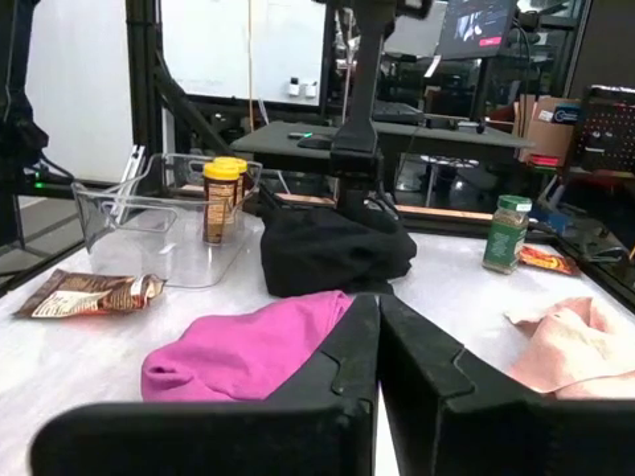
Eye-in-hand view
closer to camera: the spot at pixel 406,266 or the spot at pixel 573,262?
spot at pixel 406,266

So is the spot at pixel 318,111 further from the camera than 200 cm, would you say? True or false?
true

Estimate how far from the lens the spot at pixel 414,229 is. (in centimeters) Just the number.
75.5

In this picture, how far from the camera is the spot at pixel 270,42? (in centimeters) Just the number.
271.4

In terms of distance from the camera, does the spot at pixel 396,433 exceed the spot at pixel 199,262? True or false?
false

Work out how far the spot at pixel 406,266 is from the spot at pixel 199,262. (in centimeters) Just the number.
25.9

